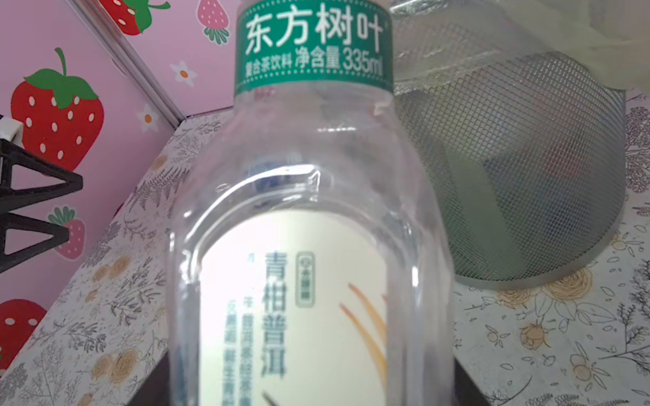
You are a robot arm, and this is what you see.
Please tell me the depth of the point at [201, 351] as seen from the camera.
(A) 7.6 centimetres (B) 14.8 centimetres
(A) 7.6 centimetres
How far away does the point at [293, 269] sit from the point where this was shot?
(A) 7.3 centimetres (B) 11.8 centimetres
(A) 7.3 centimetres
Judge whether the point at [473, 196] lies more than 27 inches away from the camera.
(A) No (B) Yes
(A) No
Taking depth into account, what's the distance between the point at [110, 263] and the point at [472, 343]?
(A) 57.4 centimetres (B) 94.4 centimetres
(A) 57.4 centimetres
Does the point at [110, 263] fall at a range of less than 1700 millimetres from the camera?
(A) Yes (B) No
(A) Yes
